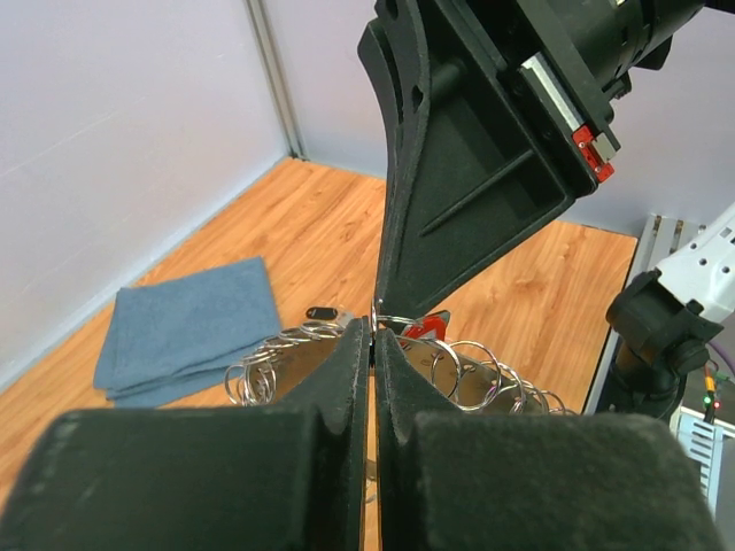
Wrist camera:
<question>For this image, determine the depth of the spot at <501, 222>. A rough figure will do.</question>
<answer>16cm</answer>
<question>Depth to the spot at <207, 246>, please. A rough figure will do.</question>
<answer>81cm</answer>
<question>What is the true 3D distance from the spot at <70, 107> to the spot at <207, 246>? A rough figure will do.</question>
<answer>29cm</answer>
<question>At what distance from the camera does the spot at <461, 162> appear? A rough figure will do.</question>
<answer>16cm</answer>
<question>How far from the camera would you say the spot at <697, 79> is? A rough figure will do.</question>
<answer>56cm</answer>
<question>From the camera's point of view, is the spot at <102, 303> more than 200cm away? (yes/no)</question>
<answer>No</answer>
